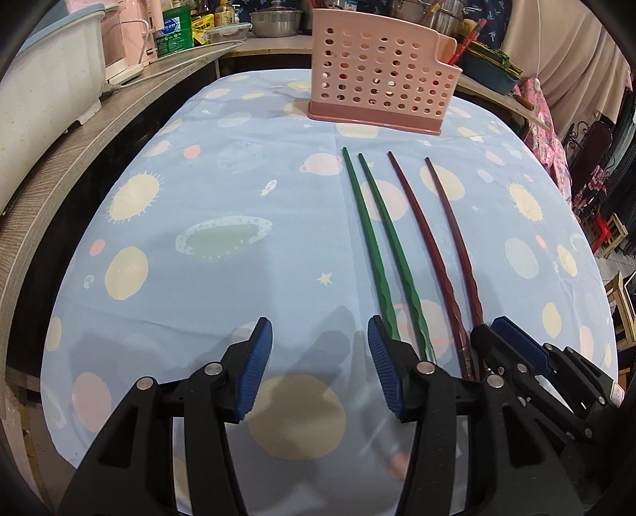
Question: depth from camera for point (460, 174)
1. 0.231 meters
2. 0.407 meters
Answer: 1

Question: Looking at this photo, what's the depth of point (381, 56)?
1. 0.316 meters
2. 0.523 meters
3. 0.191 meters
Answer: 3

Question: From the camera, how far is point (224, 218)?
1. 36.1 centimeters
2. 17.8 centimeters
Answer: 2

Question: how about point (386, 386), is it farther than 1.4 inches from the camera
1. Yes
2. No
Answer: 1

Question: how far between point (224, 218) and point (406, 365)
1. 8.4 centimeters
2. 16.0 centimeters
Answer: 2

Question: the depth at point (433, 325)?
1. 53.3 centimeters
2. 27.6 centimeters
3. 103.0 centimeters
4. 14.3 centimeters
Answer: 4

